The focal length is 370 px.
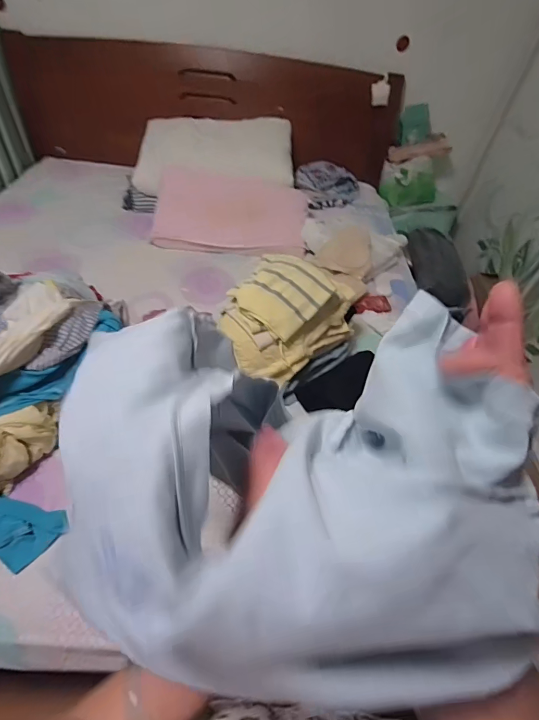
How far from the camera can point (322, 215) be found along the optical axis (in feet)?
5.63

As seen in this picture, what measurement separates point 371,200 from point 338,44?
938 millimetres

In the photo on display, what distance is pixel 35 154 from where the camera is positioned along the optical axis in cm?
181.1

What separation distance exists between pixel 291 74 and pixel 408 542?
6.644 feet

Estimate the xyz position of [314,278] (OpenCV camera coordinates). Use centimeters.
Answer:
(11.3, -20.5, 92.9)

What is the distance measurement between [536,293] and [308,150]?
1.27m

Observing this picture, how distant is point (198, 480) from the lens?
8.43 inches

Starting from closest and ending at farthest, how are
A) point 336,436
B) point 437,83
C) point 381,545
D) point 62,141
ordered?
point 381,545 < point 336,436 < point 62,141 < point 437,83

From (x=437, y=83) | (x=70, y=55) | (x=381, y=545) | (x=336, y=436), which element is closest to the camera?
(x=381, y=545)

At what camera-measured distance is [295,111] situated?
177.3 centimetres

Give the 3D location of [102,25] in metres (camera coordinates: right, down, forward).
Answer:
(-0.786, -1.575, 1.760)

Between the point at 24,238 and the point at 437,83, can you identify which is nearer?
the point at 24,238

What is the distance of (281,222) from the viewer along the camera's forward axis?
145.0 cm

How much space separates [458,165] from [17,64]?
7.547ft

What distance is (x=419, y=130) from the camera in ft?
5.86

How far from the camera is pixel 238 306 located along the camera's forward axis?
94.5 cm

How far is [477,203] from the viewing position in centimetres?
195.9

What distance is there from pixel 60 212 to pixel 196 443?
1.59 m

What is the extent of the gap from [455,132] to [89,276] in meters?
2.12

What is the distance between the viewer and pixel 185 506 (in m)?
0.20

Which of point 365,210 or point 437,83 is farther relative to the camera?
point 437,83

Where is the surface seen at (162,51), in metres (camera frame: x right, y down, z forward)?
(-0.467, -1.338, 1.623)

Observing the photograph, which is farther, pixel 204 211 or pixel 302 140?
pixel 302 140
